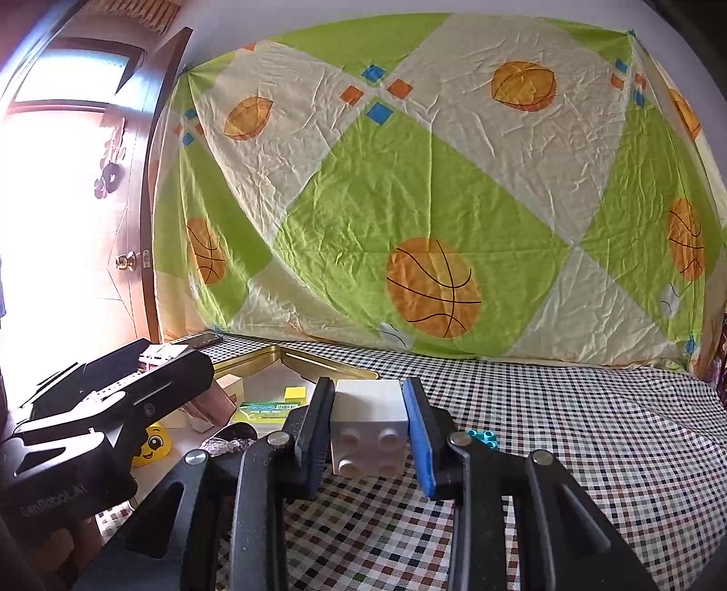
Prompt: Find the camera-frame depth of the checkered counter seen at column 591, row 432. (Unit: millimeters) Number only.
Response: 226

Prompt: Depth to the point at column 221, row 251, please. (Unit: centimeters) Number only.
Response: 55.9

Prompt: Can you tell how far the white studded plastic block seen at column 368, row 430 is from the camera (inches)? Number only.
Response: 3.9

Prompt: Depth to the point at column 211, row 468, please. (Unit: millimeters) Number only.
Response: 63

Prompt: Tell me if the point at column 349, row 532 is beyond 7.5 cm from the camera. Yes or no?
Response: Yes

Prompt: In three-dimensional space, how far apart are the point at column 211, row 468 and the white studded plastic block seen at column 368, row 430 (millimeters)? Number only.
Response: 58

